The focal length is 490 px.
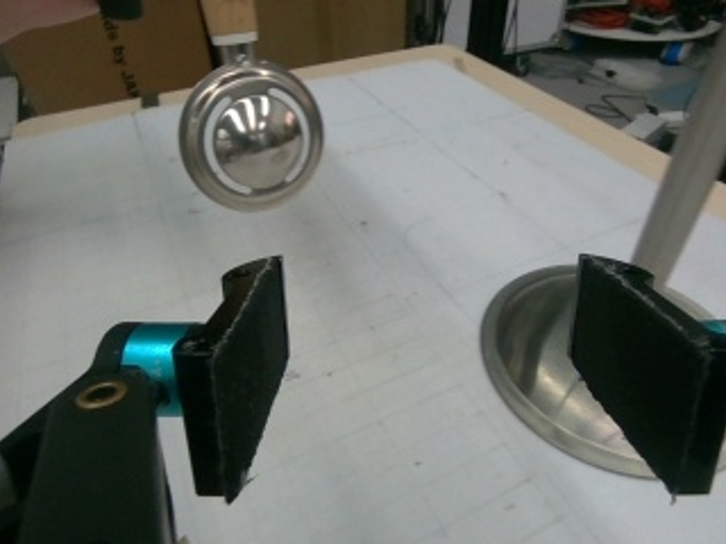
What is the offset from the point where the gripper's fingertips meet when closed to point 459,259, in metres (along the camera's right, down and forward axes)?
(0.055, -0.015, 0.229)

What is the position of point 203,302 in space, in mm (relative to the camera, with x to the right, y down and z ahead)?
(-101, 20, 318)

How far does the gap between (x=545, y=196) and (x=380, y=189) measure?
0.14 meters

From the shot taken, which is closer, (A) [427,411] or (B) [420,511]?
(B) [420,511]

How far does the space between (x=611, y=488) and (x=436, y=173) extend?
28.8 centimetres

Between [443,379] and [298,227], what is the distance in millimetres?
172

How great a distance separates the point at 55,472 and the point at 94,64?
205.9 cm

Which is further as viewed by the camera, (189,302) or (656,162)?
(656,162)

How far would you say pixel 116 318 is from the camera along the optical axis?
31.0 centimetres

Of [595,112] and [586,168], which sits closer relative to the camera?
[586,168]

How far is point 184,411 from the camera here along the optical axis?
0.07m

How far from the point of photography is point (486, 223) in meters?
0.37

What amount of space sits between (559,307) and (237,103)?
214 millimetres

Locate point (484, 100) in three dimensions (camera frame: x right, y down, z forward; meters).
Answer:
(0.139, -0.195, 0.556)

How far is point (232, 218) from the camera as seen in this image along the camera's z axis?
0.39 meters

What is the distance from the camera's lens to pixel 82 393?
6.3 centimetres

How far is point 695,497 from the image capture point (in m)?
0.21

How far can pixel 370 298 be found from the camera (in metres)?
0.32

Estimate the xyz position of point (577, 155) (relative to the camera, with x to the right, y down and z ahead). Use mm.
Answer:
(199, -109, 450)

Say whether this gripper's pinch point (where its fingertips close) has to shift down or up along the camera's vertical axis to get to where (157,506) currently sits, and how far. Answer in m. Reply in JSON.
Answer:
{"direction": "down", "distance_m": 0.016}

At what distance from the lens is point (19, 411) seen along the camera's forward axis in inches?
10.28

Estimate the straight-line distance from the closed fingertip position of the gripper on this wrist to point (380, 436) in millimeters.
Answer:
148

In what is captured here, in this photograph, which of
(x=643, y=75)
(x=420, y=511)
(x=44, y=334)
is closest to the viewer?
(x=420, y=511)

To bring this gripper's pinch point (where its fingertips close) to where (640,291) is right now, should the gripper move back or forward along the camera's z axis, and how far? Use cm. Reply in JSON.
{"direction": "back", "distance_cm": 2.7}

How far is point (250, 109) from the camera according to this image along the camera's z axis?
0.22m

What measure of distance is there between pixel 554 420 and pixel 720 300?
6.10 inches

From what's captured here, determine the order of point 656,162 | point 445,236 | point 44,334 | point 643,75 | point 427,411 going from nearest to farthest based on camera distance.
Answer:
point 427,411, point 44,334, point 445,236, point 656,162, point 643,75
